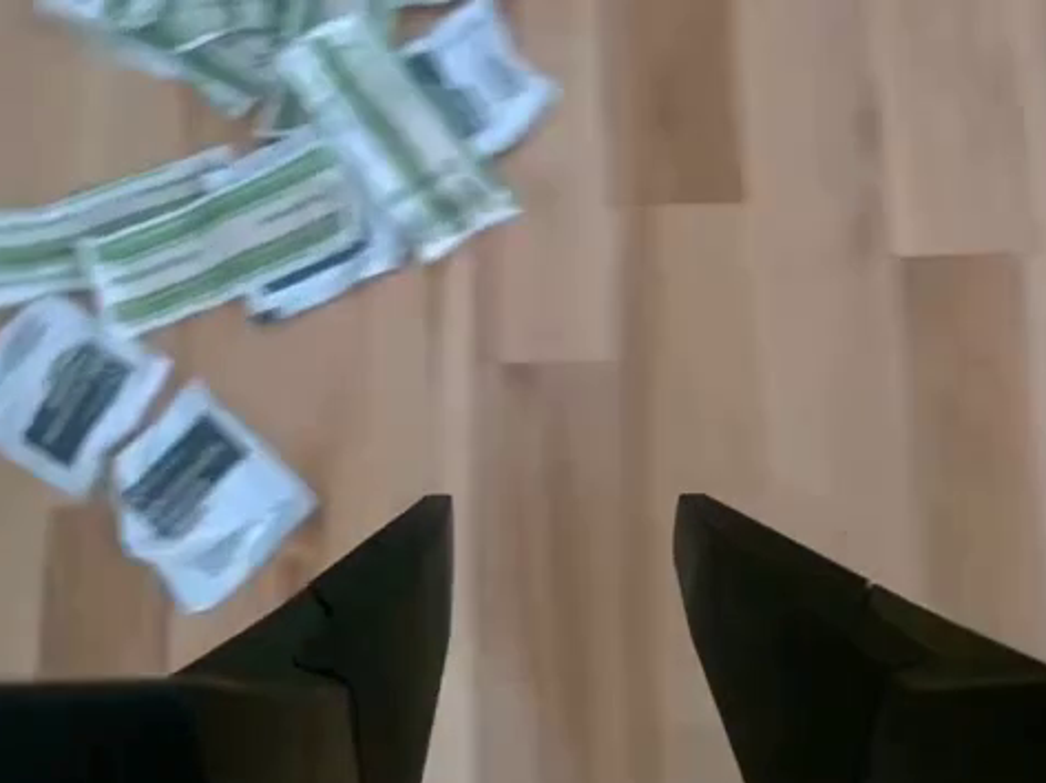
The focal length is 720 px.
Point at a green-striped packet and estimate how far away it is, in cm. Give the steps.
Pixel: (432, 186)
Endpoints: (354, 171), (432, 106)
Size in the image = √((432 - 354)² + (171 - 106)²) = 102 px
Actual size ≈ 3.3 cm
Distance from the camera = focal length × actual size / size in the image = 720 × 3.3 / 102 = 23.3 cm
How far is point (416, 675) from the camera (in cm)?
8.1
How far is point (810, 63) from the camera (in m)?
0.232
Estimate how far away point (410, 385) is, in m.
0.222
